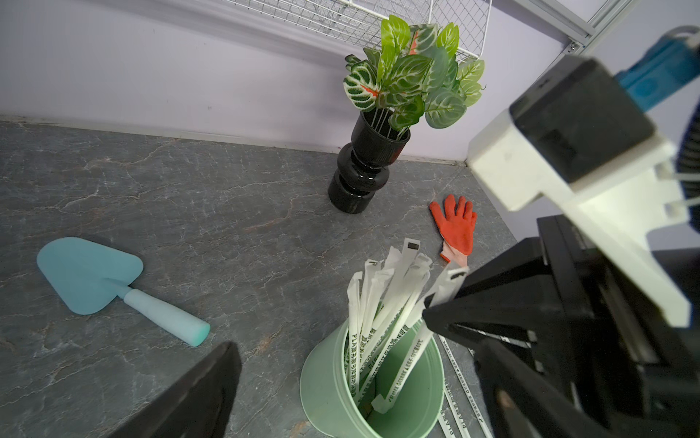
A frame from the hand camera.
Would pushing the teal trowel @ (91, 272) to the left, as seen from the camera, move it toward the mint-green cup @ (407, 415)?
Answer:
no
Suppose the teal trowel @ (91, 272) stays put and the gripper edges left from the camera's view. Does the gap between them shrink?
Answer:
yes
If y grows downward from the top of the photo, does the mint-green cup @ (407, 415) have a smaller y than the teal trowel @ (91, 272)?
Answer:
no
